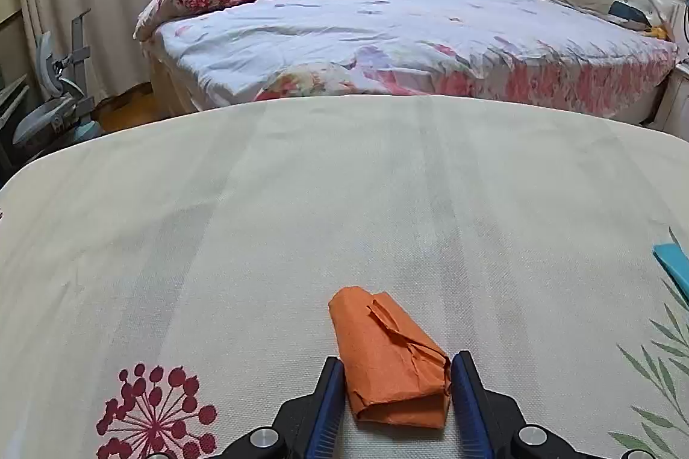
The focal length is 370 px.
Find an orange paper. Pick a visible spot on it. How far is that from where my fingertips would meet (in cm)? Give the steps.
Where the fingertips would meet: pixel (397, 372), depth ~ 13.1 cm
Orange paper: pixel (397, 372), depth ~ 11.1 cm
Ahead = object depth - fingertip depth = 11.1 - 13.1 = -2.0 cm
Right of the fingertips ~ 0.0 cm
Down from the fingertips ~ -0.5 cm
Total distance = sqrt(ahead**2 + right**2 + down**2) = sqrt((-2.0)**2 + 0.0**2 + (-0.5)**2) = 2.1 cm
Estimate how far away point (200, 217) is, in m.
0.17
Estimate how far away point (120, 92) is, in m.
1.72
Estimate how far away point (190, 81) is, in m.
0.48
